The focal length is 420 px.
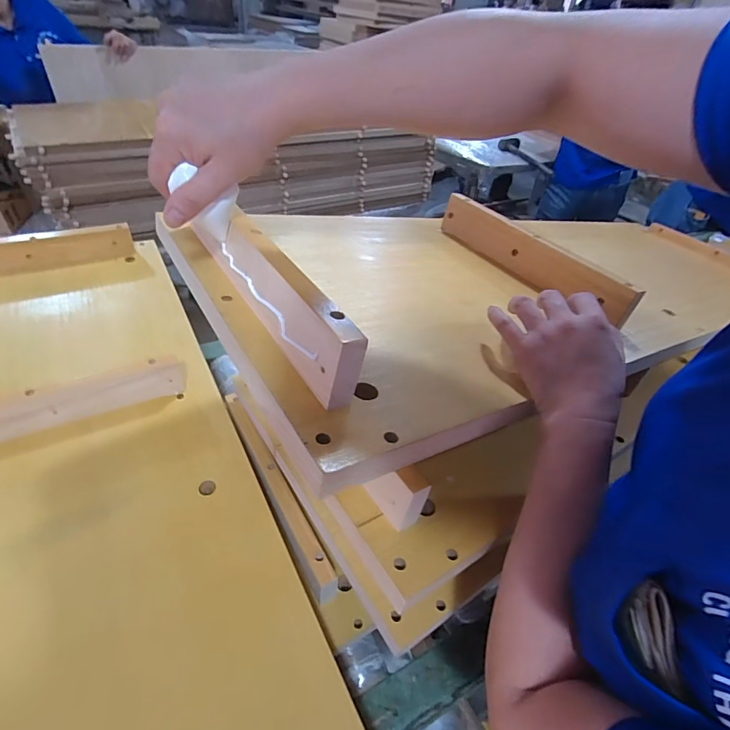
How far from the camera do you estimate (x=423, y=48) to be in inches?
11.46

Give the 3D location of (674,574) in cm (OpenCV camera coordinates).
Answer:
(14.7, 9.9, 20.1)

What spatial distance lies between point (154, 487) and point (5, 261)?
21.37 inches

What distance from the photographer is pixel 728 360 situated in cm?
26.1

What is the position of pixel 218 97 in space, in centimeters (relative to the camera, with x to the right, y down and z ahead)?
(-10.1, -18.4, 29.3)

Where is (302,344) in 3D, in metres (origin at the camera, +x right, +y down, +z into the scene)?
(-0.044, -0.014, 0.294)

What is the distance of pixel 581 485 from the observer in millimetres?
309

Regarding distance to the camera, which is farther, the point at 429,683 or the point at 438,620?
the point at 429,683

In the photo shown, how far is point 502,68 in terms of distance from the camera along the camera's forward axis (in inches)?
11.37

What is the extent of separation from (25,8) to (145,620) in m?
1.802

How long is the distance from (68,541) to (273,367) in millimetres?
329

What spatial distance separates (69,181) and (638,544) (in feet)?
3.935

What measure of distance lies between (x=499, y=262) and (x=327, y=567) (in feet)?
1.495

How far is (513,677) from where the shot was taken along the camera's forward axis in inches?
10.72

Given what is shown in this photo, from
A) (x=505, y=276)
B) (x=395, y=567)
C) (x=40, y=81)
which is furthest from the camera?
(x=40, y=81)

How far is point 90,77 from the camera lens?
141.7 centimetres

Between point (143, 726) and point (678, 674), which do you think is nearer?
point (678, 674)

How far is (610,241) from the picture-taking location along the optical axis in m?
0.887

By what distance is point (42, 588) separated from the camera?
41.5 cm

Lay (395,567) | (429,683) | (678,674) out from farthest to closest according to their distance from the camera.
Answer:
(429,683)
(395,567)
(678,674)

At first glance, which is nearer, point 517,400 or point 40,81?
point 517,400

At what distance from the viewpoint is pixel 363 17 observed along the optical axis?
2.020 metres

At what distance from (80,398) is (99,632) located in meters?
0.266
